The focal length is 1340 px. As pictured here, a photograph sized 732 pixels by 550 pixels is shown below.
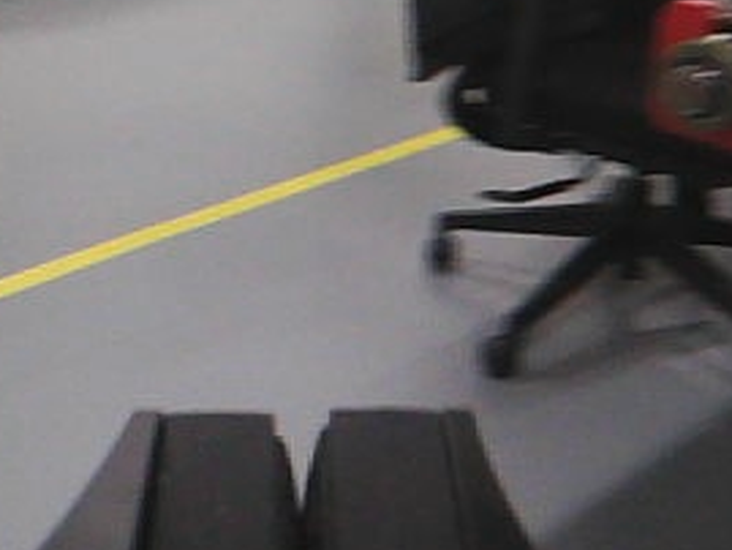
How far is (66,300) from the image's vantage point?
2124 mm

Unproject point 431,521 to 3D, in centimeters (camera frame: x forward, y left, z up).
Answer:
(10.2, -0.5, -1.8)

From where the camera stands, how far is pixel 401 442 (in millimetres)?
112

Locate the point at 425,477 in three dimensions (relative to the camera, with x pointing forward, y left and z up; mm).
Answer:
(107, -5, -16)

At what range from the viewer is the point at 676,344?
2.030 meters

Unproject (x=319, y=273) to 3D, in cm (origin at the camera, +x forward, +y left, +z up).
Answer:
(221.4, 7.4, 0.2)

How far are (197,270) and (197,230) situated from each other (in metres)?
0.147

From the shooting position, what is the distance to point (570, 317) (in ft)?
6.863

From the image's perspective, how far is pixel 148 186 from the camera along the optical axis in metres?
2.510

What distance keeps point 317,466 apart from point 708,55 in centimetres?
87.7

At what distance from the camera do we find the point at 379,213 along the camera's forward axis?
2413 mm

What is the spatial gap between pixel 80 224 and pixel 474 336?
774 millimetres

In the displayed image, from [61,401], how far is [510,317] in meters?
0.651

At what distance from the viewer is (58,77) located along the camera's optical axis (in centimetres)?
309.7

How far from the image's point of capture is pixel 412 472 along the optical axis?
0.353ft

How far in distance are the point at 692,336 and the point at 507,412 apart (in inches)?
15.20

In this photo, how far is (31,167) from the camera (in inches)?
102.42
